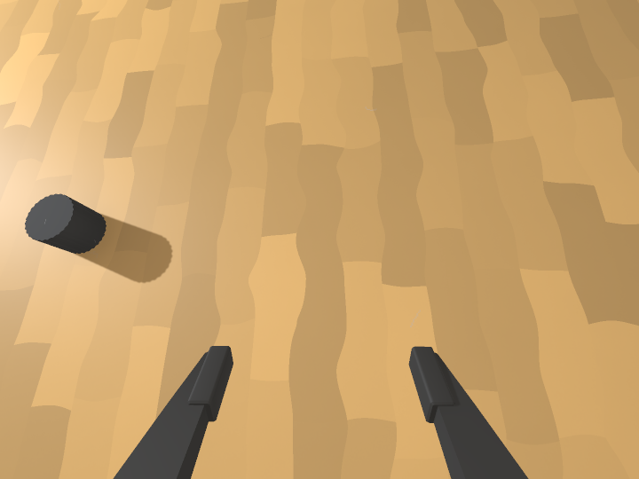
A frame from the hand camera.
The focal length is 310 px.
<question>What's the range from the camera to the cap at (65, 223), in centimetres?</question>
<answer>Close to 16.2 centimetres.</answer>
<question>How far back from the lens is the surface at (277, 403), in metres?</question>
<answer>Roughly 0.142 metres from the viewpoint.</answer>
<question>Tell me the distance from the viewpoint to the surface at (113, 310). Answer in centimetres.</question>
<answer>It's about 16.7 centimetres away.</answer>
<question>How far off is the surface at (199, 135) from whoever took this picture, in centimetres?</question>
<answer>About 20.2 centimetres.</answer>
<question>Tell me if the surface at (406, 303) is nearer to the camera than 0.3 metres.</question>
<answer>yes</answer>
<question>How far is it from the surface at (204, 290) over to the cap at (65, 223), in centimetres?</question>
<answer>Straight line: 8.0 centimetres.</answer>
